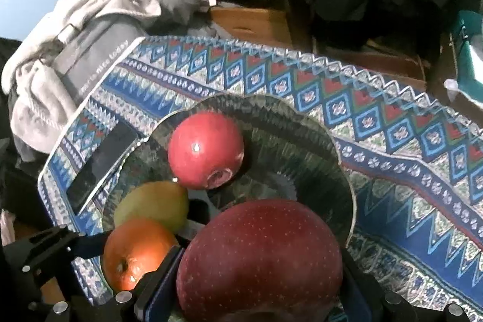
The true width of the red fruit at (205, 146) is 0.070 m.
Depth comparison of the patterned cloth and the dark red speckled apple at (260, 276): the farther is the patterned cloth.
The camera sees the red fruit at (205, 146) at a depth of 0.197 m.
